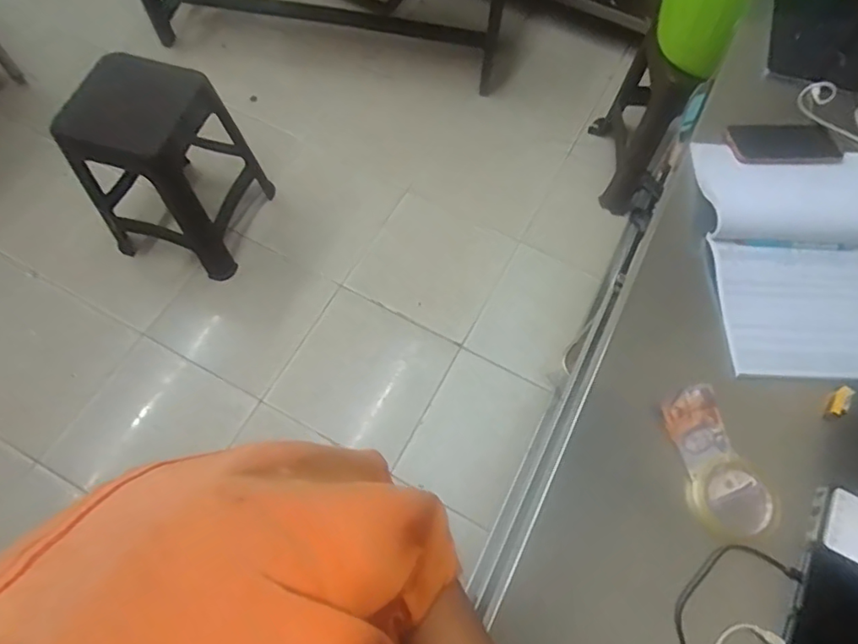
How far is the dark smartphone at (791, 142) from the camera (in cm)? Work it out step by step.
Edge pixels: (728, 144), (837, 144)
Physical size across the line of sight ≈ 16.8 cm
Size in the image = 837 − 728 = 109 px
Focal length ≈ 550 px
Depth = focal length × physical size / size in the image = 550 × 16.8 / 109 = 84.8 cm
